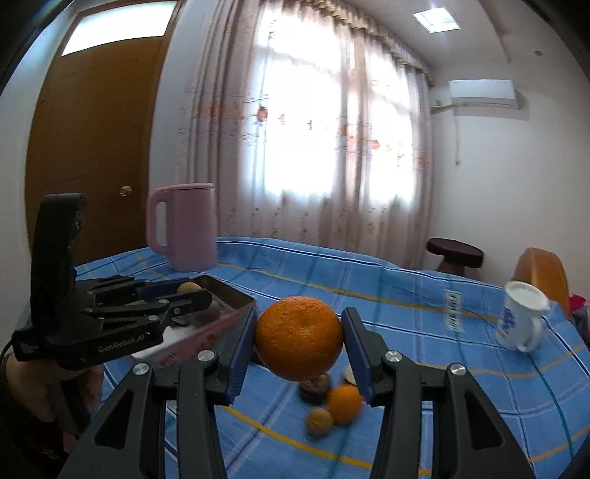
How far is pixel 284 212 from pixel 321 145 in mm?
509

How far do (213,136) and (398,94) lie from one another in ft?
5.815

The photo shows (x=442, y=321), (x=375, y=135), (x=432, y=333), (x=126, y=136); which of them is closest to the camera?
(x=432, y=333)

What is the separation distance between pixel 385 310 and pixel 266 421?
0.287m

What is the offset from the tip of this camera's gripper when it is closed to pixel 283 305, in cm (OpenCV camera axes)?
(-0.8, -1.0, -1.7)

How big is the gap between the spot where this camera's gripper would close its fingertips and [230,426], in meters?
0.146

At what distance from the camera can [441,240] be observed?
75.73 inches

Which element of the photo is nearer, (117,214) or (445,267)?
(117,214)

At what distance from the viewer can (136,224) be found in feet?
3.209

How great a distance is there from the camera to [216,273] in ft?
1.680

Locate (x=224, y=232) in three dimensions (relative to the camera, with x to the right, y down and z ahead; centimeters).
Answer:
(-39.7, -11.7, 118.8)

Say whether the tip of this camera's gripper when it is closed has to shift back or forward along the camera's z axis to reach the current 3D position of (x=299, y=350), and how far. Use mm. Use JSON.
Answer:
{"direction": "back", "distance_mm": 34}

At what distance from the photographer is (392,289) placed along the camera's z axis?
41.4cm

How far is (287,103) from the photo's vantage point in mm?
1137

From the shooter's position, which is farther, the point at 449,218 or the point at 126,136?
the point at 449,218

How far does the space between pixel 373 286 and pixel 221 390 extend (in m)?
0.411

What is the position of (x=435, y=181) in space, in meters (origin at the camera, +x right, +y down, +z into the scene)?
(1.559, -0.823, 2.125)

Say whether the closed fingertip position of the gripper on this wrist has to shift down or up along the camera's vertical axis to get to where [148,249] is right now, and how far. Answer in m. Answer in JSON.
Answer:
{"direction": "up", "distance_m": 0.049}

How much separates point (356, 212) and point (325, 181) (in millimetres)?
352

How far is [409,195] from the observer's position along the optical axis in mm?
1965

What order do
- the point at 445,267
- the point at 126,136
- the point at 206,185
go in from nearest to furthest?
the point at 206,185, the point at 126,136, the point at 445,267

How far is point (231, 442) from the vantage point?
14.3cm

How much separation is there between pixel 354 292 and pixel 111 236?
46.43 inches

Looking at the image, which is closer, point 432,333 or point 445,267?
point 432,333

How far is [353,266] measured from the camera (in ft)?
1.542

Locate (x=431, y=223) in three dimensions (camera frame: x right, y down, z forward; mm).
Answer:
(1533, -350, 2242)

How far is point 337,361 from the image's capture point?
0.869 feet
